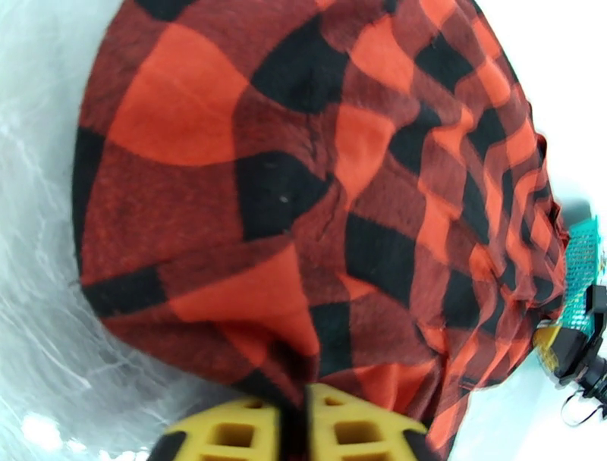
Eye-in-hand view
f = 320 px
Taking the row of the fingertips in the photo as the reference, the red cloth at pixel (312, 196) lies above it.
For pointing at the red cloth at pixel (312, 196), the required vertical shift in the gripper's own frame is up.
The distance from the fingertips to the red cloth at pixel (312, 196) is 6.6 cm.
